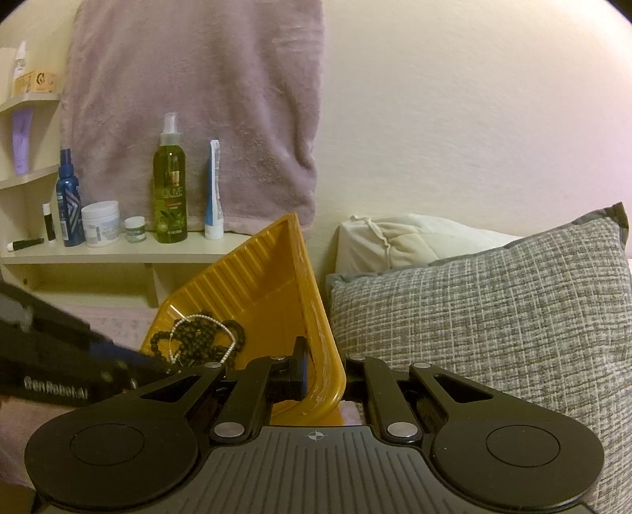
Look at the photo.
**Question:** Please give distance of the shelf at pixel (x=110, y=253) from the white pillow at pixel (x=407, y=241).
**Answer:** 16.2 inches

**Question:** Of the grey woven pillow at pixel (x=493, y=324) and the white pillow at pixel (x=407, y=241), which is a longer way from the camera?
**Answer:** The white pillow

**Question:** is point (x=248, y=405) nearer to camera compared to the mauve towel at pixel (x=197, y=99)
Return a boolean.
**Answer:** True

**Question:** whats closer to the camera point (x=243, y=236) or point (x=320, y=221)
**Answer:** Point (x=243, y=236)

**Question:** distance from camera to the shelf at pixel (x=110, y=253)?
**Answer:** 13.1 inches

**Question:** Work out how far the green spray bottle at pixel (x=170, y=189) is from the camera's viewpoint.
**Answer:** 13.6 inches

